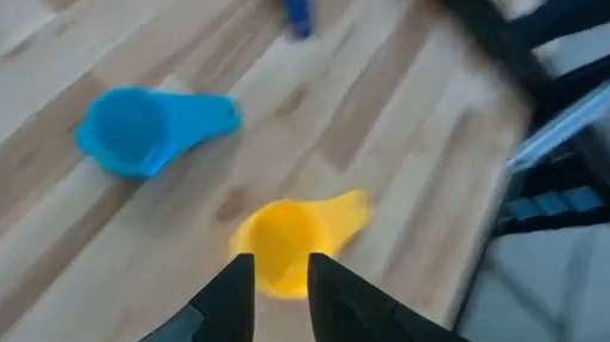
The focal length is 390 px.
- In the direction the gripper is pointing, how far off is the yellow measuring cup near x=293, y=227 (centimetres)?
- around 18.3 cm
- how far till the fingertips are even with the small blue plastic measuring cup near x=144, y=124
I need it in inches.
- around 7.7 in
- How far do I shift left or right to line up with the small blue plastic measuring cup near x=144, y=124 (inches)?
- 3.5 in left
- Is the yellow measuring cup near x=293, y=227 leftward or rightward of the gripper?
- right
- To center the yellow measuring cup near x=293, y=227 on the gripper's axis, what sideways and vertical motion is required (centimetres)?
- 2.3 cm right / 6.4 cm down
